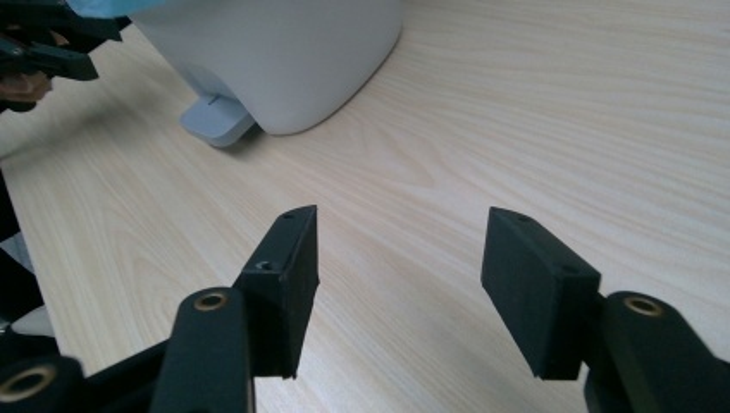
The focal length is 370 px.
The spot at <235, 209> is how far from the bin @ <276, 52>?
Close to 11.3 centimeters.

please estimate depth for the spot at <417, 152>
Close to 25.1 centimeters.

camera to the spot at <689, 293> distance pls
16.0 centimeters from the camera.

